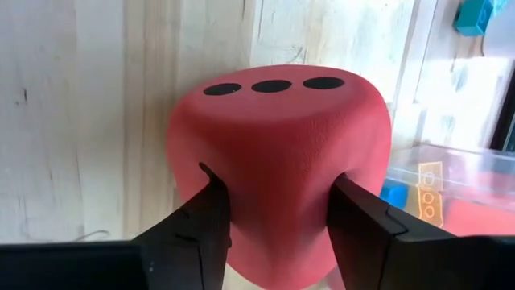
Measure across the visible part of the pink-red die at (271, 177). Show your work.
Actual size ≈ 9.2 cm
Edges: (175, 177), (384, 177)
Size in the image = 384 − 175 = 209 px
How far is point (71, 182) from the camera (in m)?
0.117
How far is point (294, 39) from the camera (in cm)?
16.3
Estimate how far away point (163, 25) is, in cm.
12.0
